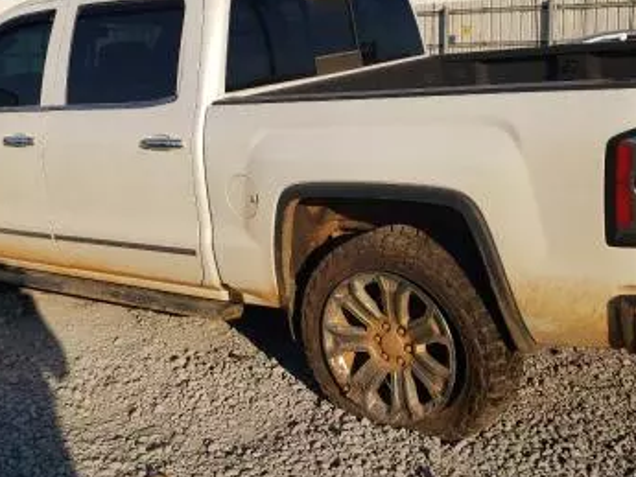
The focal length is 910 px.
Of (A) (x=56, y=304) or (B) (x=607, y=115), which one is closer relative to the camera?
(B) (x=607, y=115)

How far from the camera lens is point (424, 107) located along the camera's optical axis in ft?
11.0

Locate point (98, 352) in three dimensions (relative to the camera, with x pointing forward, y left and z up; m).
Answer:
(5.03, 1.20, -0.63)

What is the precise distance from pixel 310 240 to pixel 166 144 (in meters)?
0.80

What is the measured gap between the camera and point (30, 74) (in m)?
4.94

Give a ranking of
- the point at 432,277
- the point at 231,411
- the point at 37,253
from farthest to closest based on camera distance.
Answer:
the point at 37,253 → the point at 231,411 → the point at 432,277

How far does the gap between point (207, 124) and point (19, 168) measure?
1.44m

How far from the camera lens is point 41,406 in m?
4.37

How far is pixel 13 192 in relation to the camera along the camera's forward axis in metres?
5.01

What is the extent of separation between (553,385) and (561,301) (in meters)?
1.16

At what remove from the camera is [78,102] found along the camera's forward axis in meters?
4.66

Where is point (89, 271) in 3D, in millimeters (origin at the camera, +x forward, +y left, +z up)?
(4850, 1210, -175)

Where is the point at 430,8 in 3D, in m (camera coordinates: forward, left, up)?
(23.93, -2.95, 6.05)

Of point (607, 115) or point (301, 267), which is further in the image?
point (301, 267)

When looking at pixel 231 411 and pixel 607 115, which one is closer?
pixel 607 115

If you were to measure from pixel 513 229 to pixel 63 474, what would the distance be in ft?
6.67

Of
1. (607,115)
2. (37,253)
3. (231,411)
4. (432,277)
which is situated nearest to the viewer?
(607,115)

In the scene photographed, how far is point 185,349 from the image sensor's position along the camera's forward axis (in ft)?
16.5

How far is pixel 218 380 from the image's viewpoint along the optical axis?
457 cm

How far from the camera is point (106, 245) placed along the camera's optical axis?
460 centimetres

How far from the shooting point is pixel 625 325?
3105 millimetres

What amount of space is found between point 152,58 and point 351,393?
1848 mm

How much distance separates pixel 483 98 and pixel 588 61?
2168 millimetres
